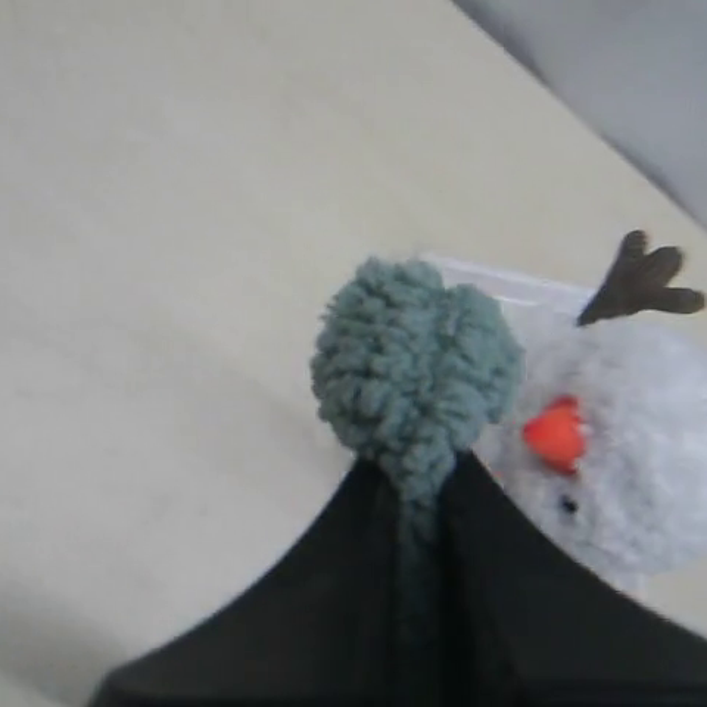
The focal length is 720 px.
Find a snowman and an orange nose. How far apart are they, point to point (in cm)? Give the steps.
Snowman: pixel (626, 448), depth ≈ 28.0 cm
Orange nose: pixel (554, 435), depth ≈ 28.6 cm
Gap in the image plane ≈ 2.6 cm
Depth gap = 28.6 − 28.0 = 0.6 cm
Straight-line distance = √(gap in the image plane² + depth gap²) = √(2.6² + 0.6²) = 2.7 cm
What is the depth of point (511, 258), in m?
0.52
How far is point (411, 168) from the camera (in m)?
0.51
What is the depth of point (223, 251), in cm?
43.1
